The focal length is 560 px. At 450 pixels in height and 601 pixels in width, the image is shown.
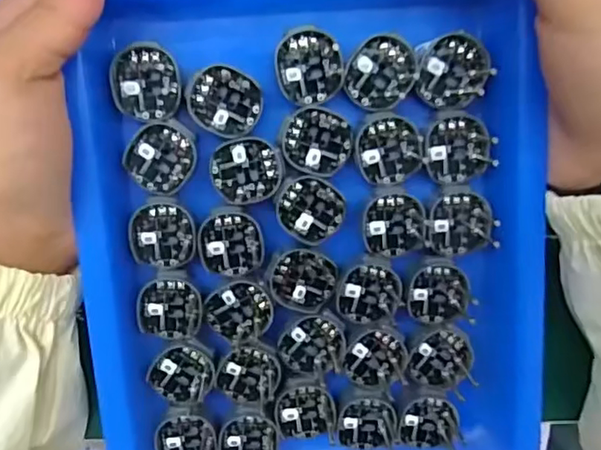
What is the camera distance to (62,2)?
172mm

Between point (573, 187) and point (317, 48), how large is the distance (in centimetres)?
10.6

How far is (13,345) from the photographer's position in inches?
7.75

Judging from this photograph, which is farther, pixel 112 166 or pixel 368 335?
pixel 368 335

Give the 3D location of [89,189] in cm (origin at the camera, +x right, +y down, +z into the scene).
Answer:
(-7.6, -1.3, 20.2)

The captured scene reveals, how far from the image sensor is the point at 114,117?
20.9 centimetres

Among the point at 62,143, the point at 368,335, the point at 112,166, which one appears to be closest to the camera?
the point at 62,143

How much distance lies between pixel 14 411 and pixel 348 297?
130mm

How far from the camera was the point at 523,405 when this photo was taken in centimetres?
23.2

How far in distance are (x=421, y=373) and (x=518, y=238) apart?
70mm

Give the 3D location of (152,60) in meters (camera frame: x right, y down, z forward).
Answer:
(-0.056, -0.062, 0.209)

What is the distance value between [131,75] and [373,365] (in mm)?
151

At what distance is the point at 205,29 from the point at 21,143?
0.08 m

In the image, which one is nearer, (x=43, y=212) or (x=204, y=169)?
(x=43, y=212)

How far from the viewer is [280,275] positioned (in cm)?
22.7

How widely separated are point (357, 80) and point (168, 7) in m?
0.08

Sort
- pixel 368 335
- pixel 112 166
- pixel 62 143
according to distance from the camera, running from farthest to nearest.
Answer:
pixel 368 335 → pixel 112 166 → pixel 62 143

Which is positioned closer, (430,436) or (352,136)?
(352,136)

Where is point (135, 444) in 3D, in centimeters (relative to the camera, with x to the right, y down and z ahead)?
(-6.6, 8.8, 22.5)

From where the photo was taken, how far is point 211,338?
230mm

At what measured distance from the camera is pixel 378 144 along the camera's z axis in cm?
22.1

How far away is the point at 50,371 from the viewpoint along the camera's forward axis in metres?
0.21

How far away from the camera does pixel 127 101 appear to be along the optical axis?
21.0 cm
